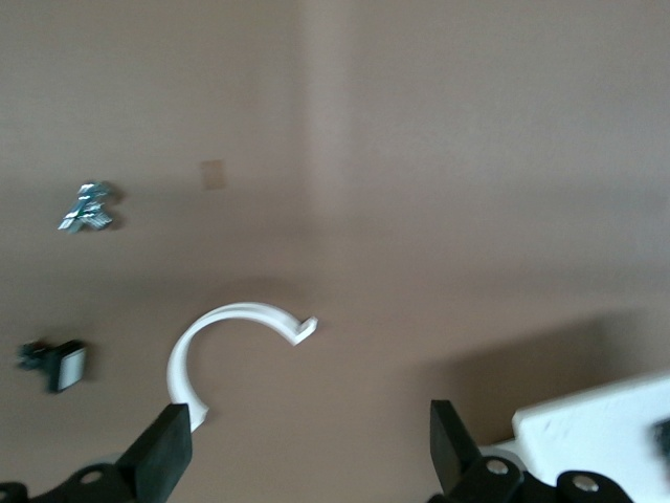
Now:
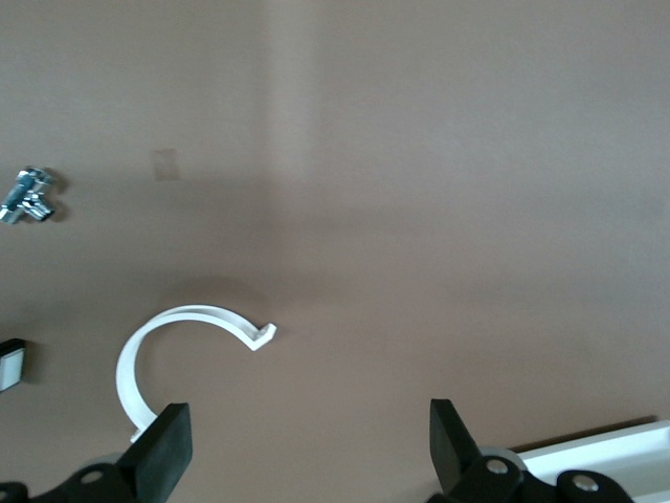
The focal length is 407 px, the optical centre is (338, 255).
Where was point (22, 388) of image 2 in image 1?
[81, 386]
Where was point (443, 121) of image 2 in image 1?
[465, 127]
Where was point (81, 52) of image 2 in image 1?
[137, 76]
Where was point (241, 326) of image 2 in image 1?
[284, 321]
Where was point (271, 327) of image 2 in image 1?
[312, 321]
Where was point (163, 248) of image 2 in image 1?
[211, 252]
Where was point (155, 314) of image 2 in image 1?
[204, 313]
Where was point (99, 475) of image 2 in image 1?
on the gripper
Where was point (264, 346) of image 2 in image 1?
[305, 340]
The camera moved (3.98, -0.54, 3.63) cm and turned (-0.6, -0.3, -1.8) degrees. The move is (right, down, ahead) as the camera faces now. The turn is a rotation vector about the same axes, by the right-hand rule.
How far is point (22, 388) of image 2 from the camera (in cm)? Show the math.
Match in image 1: (81, 386)
Lens distortion: small
Without the rotation = (81, 386) rotated by (0.6, 0.3, 1.8) degrees = (81, 373)
Disparity in x = 81 - 22 = 59 px
Pixels from centre = 81 - 338 = -257 px
Depth = (focal length * move right - pixels from centre * move ahead) / disparity = (407 * 3.98 - (-257) * 3.63) / 59 = (1619.86 - (-932.91)) / 59 = 2552.77 / 59 = 43.3 cm
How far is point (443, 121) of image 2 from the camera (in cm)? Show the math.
Match in image 1: (465, 127)
Lens distortion: small
Without the rotation = (465, 127) rotated by (0.6, 0.3, 1.8) degrees = (472, 126)
Disparity in x = 472 - 443 = 29 px
Pixels from centre = 472 - 338 = 134 px
Depth = (focal length * move right - pixels from centre * move ahead) / disparity = (407 * 3.98 - 134 * 3.63) / 29 = (1619.86 - 486.42) / 29 = 1133.44 / 29 = 39.1 cm
